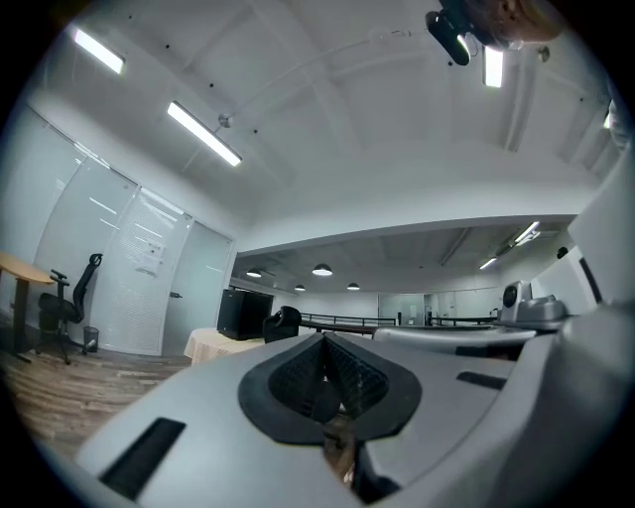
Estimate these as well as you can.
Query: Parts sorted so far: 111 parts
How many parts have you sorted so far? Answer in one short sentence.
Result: I have sorted 111 parts so far.
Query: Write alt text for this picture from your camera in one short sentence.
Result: A fisheye view of a bright indoor space with a white ceiling, frosted glass panels and a wood-look floor.
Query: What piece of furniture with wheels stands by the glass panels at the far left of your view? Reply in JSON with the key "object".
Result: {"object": "office chair"}
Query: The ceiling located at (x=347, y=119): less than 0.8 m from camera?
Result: no
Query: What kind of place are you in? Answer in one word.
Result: Office
